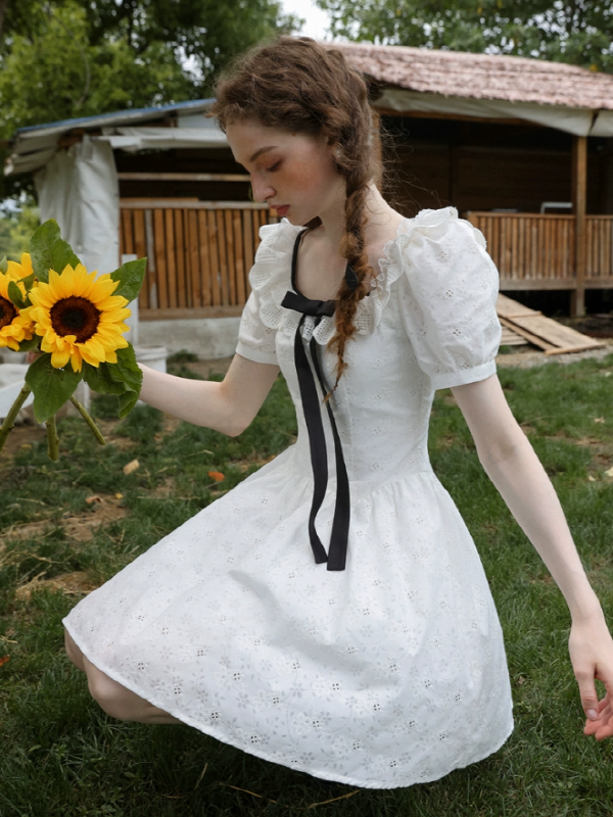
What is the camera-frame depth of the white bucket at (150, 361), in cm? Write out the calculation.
Opposite edges: (135, 356), (167, 356)
Actual span across the line of sight ≈ 25.7 cm
Span in the image = 167 − 135 = 32 px
Focal length ≈ 760 px
Depth = focal length × actual span / span in the image = 760 × 25.7 / 32 = 610.4 cm
